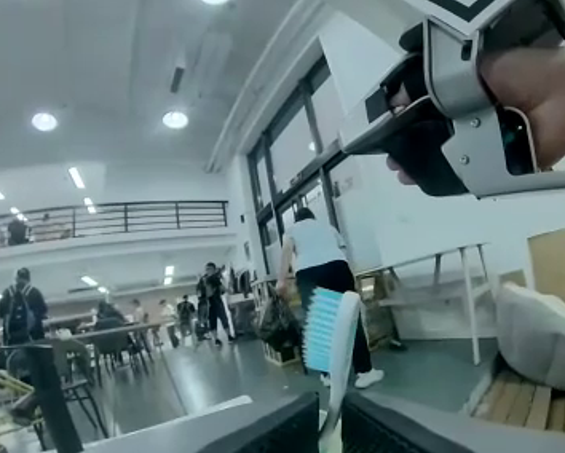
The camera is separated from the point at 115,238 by 4.7 m.
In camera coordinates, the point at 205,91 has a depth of 4.8 m.
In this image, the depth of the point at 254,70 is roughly 4.1 m.
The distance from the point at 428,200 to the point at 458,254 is 0.6 m.
